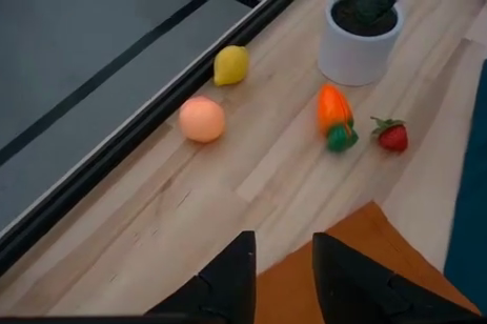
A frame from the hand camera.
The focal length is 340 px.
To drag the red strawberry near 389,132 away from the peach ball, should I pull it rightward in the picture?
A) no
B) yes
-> B
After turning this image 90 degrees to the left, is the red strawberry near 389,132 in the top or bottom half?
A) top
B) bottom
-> A
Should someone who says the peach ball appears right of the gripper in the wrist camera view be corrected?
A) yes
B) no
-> A
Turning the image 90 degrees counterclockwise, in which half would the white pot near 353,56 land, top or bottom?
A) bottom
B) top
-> B
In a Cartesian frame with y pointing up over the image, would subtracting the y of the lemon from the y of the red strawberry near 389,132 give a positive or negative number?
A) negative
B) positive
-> A
